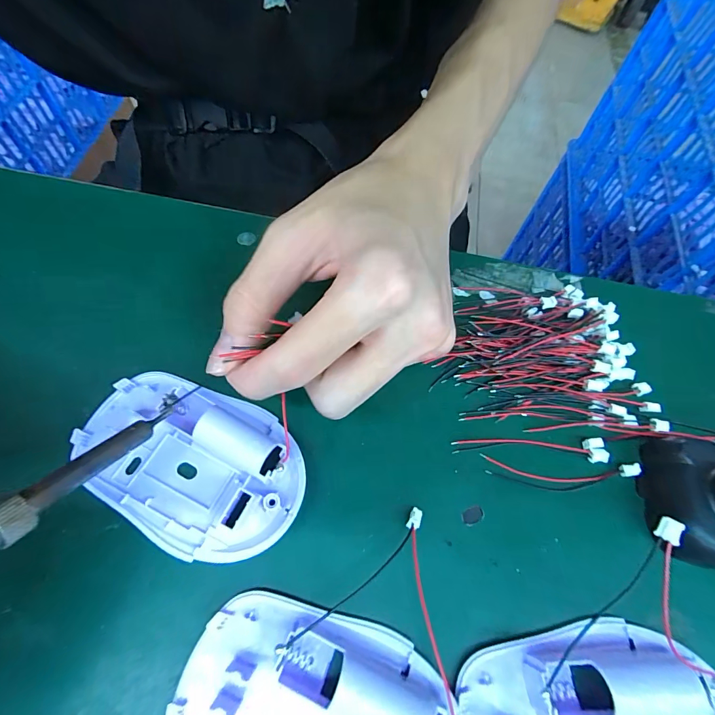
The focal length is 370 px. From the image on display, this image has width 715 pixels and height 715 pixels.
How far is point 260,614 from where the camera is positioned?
0.449 feet

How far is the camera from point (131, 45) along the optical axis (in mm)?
228

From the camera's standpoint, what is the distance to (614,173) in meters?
0.593

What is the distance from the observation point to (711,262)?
0.386 meters

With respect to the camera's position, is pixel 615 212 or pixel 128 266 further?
pixel 615 212

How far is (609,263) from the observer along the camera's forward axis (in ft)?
1.873

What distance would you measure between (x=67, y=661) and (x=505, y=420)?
0.661ft

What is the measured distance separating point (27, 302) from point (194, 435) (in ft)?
0.486

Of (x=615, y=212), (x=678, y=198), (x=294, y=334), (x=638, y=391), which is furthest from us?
(x=615, y=212)

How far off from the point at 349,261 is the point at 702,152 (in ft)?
1.740

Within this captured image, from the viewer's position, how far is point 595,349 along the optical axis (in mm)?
188

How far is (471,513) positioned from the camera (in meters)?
0.159

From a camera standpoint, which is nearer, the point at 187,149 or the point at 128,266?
the point at 128,266

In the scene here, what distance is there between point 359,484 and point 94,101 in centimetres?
87.2

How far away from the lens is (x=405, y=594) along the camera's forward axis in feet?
0.471

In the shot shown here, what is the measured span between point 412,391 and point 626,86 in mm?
762

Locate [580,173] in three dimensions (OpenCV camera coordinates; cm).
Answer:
(43.0, -35.4, 72.0)

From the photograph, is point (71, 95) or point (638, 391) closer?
point (638, 391)

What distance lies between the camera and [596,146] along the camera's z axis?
26.63 inches

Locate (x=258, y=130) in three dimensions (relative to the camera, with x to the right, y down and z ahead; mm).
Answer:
(-78, -177, 292)

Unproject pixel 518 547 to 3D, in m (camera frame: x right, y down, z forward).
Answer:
(0.067, 0.079, 0.154)

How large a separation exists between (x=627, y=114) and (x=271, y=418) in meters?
0.763

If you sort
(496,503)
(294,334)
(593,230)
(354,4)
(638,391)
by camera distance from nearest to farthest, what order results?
(294,334) < (496,503) < (638,391) < (354,4) < (593,230)
